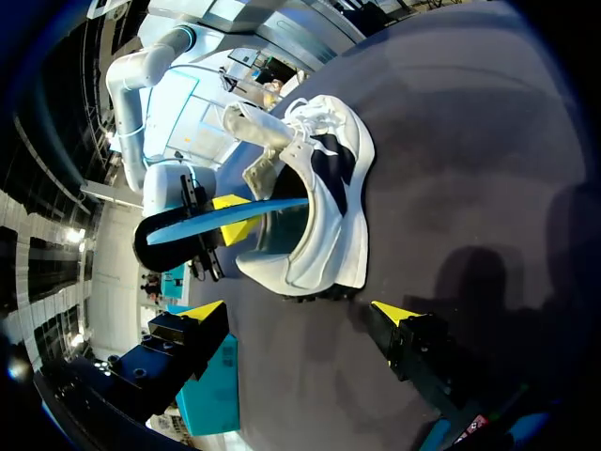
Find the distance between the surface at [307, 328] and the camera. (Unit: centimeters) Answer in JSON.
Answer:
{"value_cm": 24.1}
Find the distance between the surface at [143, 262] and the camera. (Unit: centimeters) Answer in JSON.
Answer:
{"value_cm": 17.1}
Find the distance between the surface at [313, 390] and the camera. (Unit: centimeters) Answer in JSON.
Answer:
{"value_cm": 20.2}
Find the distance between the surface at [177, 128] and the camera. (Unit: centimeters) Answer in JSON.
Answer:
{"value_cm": 277.2}
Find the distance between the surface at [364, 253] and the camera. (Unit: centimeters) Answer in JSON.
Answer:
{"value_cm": 19.8}
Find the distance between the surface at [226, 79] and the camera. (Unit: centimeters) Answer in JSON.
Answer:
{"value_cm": 222.0}
